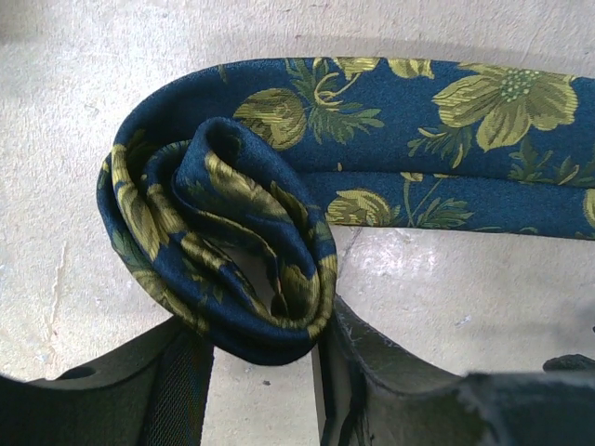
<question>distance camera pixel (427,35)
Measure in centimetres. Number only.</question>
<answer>12.7</answer>
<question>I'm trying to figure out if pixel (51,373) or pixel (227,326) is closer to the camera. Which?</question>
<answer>pixel (227,326)</answer>
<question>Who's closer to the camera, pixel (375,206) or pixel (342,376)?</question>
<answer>pixel (342,376)</answer>
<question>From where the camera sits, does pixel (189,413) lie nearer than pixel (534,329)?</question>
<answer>Yes</answer>
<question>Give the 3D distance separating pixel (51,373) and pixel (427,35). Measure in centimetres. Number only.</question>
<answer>19.2</answer>
